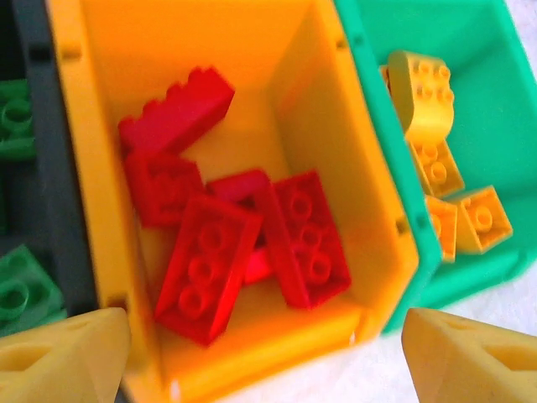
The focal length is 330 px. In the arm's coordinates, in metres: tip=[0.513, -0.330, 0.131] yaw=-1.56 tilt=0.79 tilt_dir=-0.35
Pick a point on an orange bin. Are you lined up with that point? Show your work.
Orange bin: at (297, 117)
Going straight down, the gripper lands at: (221, 315)
Offset right in the picture ≈ 0.042 m
Offset up in the picture ≈ 0.108 m
Picture right, in the arm's axes = (cos(yaw), sin(yaw)) = (cos(-1.56), sin(-1.56)) = (0.011, -1.000)
Picture up, in the arm's axes = (-sin(yaw), cos(yaw)) = (1.000, 0.011)
Move = offset right * picture right + offset up * picture up = 0.042 * (0.011, -1.000) + 0.108 * (1.000, 0.011) = (0.108, -0.041) m
Goal = tip + move = (0.513, -0.330) + (0.108, -0.041) = (0.621, -0.371) m
Length of the move = sqrt(0.108^2 + (-0.041)^2) = 0.116 m
Lined up (within 0.02 m)? 0.116 >= 0.02, so no
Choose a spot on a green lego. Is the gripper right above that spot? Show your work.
Green lego: at (18, 147)
Going straight down, the gripper lands at: (221, 315)
Offset right in the picture ≈ -0.095 m
Offset up in the picture ≈ 0.075 m
Picture right, in the arm's axes = (cos(yaw), sin(yaw)) = (cos(-1.56), sin(-1.56)) = (0.011, -1.000)
Picture up, in the arm's axes = (-sin(yaw), cos(yaw)) = (1.000, 0.011)
Move = offset right * picture right + offset up * picture up = -0.095 * (0.011, -1.000) + 0.075 * (1.000, 0.011) = (0.074, 0.096) m
Goal = tip + move = (0.513, -0.330) + (0.074, 0.096) = (0.587, -0.234) m
Length of the move = sqrt(0.074^2 + 0.096^2) = 0.121 m
Lined up (within 0.02 m)? 0.121 >= 0.02, so no
